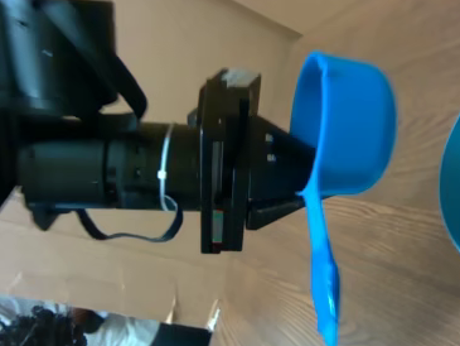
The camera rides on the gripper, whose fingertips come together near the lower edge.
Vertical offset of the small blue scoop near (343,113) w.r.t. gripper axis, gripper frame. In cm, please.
up by 1.6 centimetres
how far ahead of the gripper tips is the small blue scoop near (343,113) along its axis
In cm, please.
13.4 centimetres
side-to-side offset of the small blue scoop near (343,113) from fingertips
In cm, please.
right by 3.5 centimetres
